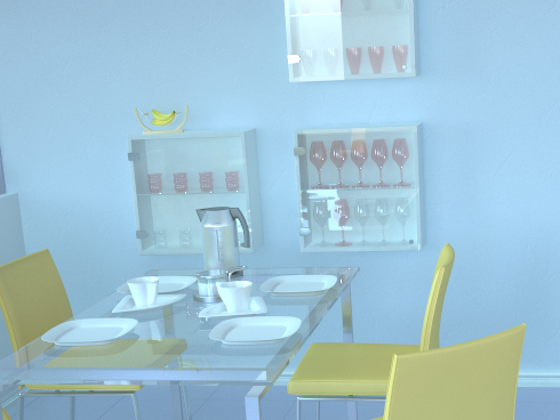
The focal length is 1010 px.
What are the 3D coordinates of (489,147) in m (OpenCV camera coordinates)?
(0.77, -0.23, 3.69)

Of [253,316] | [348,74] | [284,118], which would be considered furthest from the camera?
[284,118]

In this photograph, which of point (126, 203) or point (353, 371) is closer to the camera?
point (353, 371)

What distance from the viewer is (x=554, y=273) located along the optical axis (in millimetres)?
3704

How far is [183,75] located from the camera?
3.93m

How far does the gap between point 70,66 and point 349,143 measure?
1153 millimetres

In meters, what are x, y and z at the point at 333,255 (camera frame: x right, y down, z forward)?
(0.20, 0.17, 3.90)

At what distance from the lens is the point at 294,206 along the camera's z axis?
12.8 feet

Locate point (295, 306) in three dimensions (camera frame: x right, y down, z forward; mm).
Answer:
(44, 276, 2891)

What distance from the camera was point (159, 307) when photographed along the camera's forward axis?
2.96m

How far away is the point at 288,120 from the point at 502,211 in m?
0.87

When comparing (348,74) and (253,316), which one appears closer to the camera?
(253,316)

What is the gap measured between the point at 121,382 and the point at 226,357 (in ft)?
0.85

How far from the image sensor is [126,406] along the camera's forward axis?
12.8 ft

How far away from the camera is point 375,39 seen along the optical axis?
357 centimetres

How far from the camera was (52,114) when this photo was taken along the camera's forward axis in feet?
13.4

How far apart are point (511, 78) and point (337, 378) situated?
139 centimetres

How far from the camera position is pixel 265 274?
3.34 meters

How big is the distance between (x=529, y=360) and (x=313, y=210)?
1.01 m

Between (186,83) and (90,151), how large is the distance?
0.48 meters

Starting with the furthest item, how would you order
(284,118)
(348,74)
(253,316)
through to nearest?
1. (284,118)
2. (348,74)
3. (253,316)

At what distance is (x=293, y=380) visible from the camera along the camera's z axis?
2.89 meters

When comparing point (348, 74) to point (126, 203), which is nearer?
point (348, 74)
